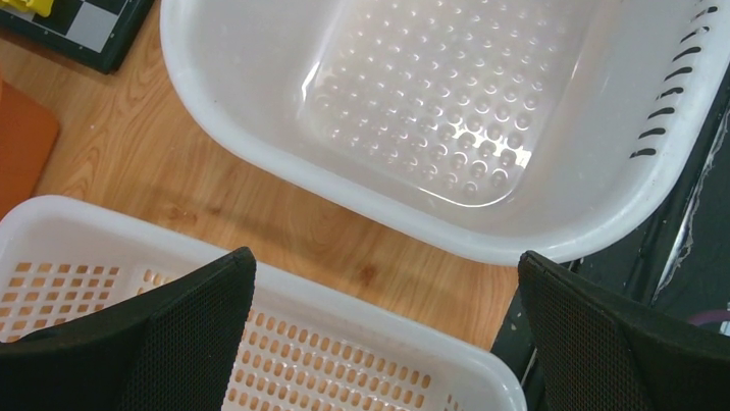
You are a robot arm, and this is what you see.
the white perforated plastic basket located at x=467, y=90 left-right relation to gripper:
right
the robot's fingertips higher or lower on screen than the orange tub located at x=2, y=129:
lower
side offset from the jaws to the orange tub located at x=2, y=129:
left by 28.5 centimeters
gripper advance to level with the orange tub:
16.0 centimeters
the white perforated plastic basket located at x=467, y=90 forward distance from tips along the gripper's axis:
23.4 centimeters
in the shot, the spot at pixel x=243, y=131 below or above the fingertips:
above
